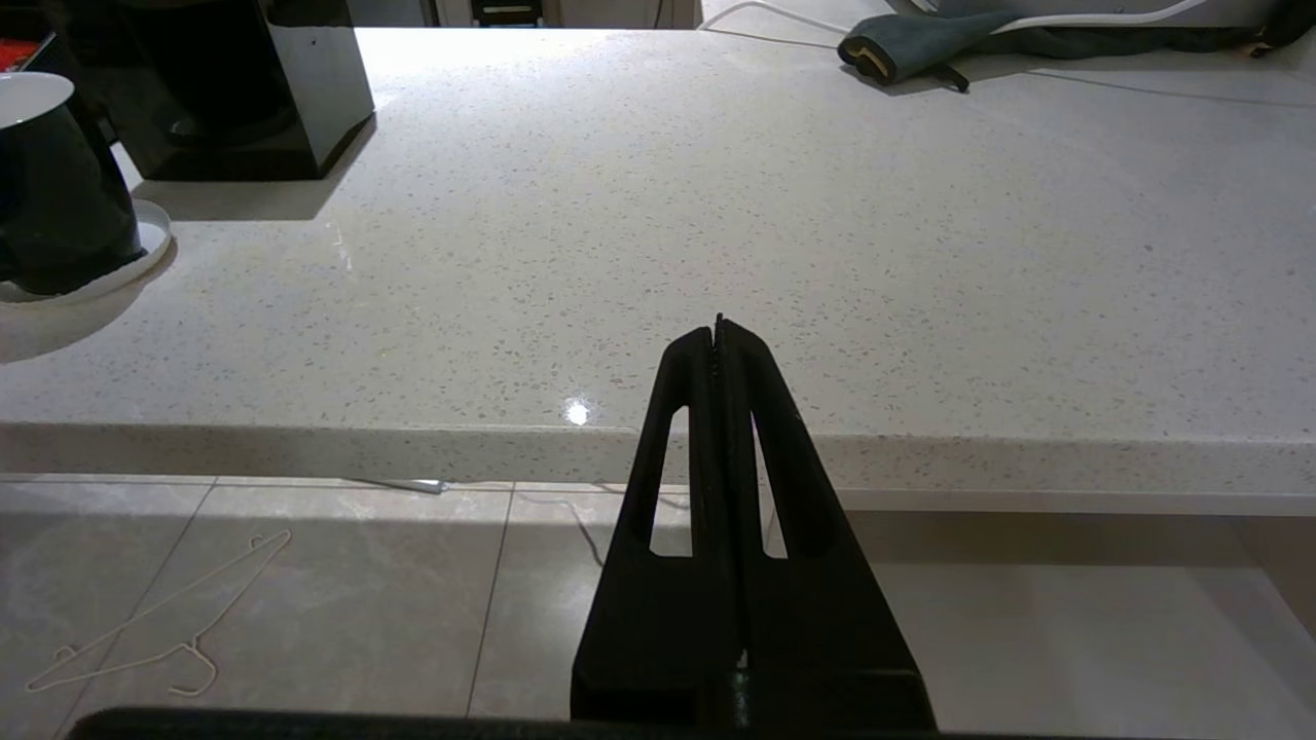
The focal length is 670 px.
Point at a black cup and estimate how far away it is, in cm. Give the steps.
Pixel: (70, 243)
Endpoints: (72, 83), (72, 290)
Size in pixels = 290 - 83 = 207 px
Real size ≈ 10.7 cm
Distance = focal length × real size / size in pixels = 670 × 10.7 / 207 = 34.6 cm
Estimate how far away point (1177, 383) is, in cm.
30.4
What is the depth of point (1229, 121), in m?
0.508
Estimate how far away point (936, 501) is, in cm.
29.7
